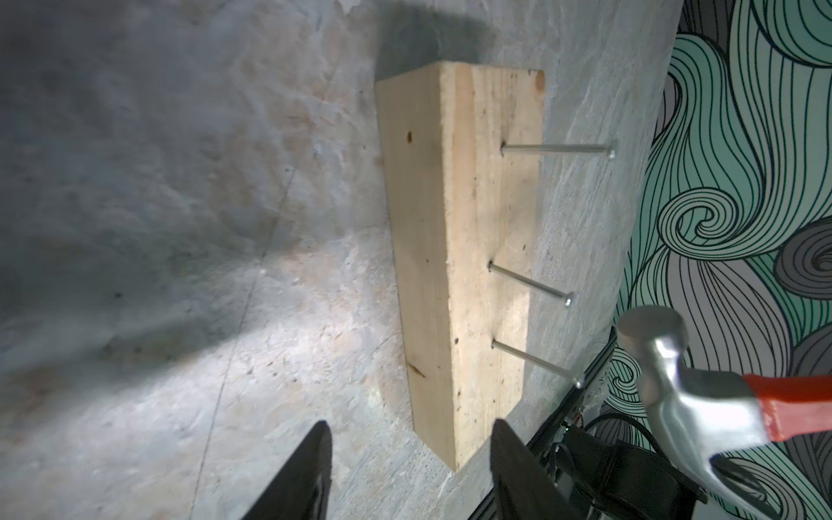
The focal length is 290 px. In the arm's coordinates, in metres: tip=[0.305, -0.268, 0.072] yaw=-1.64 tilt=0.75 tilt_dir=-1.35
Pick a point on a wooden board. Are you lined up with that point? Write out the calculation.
Wooden board: pixel (460, 192)
Going straight down, the gripper lands at: (323, 350)
Offset right in the image ≈ 0.046 m
Offset up in the image ≈ 0.069 m
Image right, in the arm's axes = (cos(yaw), sin(yaw)) = (cos(-1.64), sin(-1.64)) = (-0.069, -0.998)
Image up, in the arm's axes = (-sin(yaw), cos(yaw)) = (0.998, -0.069)
Move = offset right × image right + offset up × image up = 0.046 × (-0.069, -0.998) + 0.069 × (0.998, -0.069) = (0.066, -0.051) m
New position = tip + move = (0.305, -0.268) + (0.066, -0.051) = (0.371, -0.319) m
Length of the move = √(0.066² + (-0.051)²) = 0.083 m
Lined up (within 0.02 m)? 0.083 ≥ 0.02, so no
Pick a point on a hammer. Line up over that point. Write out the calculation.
Hammer: pixel (712, 412)
Going straight down, the gripper lands at: (323, 350)
Offset right in the image ≈ 0.108 m
Offset up in the image ≈ -0.014 m
Image right, in the arm's axes = (cos(yaw), sin(yaw)) = (cos(-1.64), sin(-1.64)) = (-0.069, -0.998)
Image up, in the arm's axes = (-sin(yaw), cos(yaw)) = (0.998, -0.069)
Move = offset right × image right + offset up × image up = 0.108 × (-0.069, -0.998) + (-0.014) × (0.998, -0.069) = (-0.021, -0.107) m
New position = tip + move = (0.305, -0.268) + (-0.021, -0.107) = (0.284, -0.375) m
Length of the move = √((-0.021)² + (-0.107)²) = 0.109 m
Lined up to begin with (within 0.02 m)? 0.109 ≥ 0.02, so no
